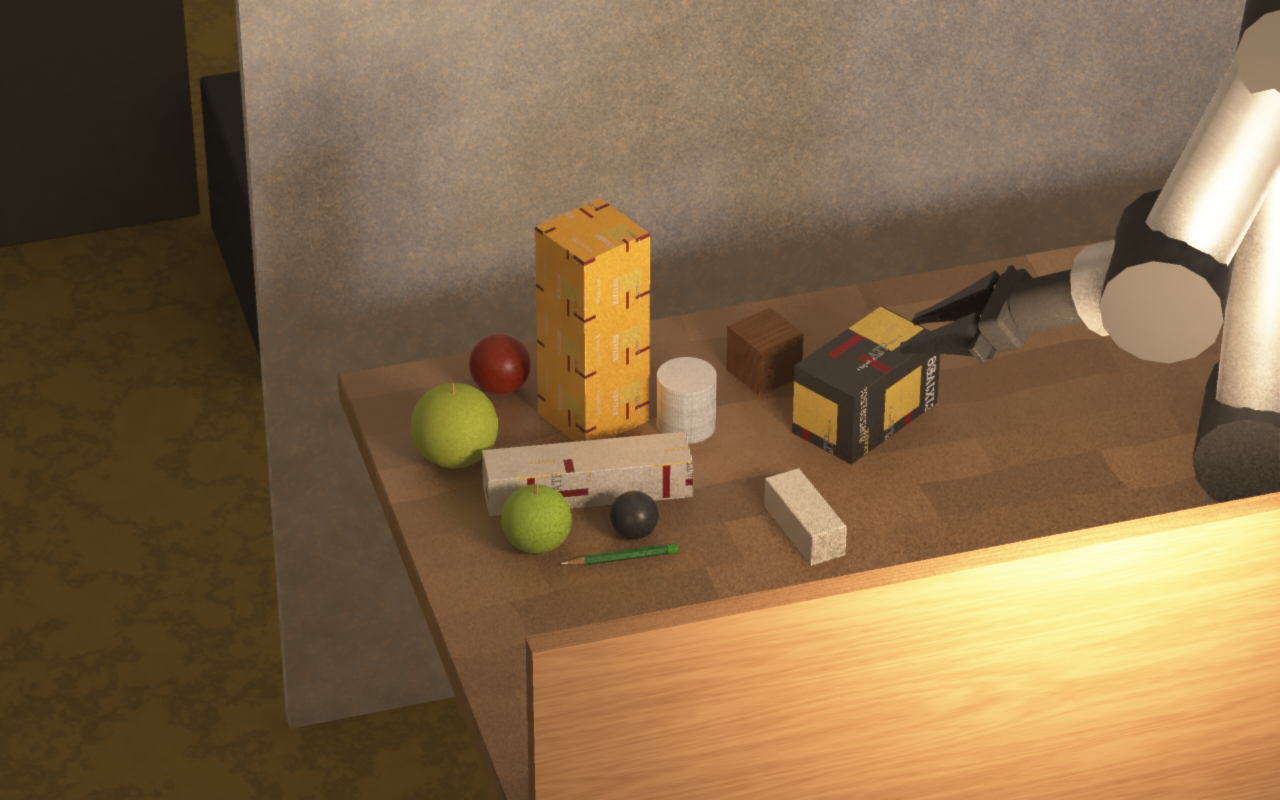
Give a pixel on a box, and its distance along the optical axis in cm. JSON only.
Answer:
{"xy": [593, 322], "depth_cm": 341.5}

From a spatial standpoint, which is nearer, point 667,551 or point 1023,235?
point 667,551

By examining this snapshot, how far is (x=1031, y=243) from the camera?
13.716ft

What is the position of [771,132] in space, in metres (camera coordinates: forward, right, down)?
(3.992, 0.136, -0.276)

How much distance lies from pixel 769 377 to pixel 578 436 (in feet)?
0.633

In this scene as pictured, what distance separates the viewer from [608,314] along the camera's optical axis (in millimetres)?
3422

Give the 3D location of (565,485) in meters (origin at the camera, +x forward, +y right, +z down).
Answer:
(3.412, -0.066, 0.075)

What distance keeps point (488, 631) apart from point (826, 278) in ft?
3.118

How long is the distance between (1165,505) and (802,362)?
34.7 centimetres

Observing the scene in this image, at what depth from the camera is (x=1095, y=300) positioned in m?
3.067

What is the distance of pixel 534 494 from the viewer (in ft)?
11.007

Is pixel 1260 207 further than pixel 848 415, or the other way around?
pixel 848 415

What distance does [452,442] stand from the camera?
3.430m

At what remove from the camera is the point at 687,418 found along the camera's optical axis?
3.487 meters

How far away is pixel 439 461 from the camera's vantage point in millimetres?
3448

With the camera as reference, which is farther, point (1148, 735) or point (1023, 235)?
point (1023, 235)

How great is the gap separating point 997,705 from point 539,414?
66.6cm

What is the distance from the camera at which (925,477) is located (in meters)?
3.466
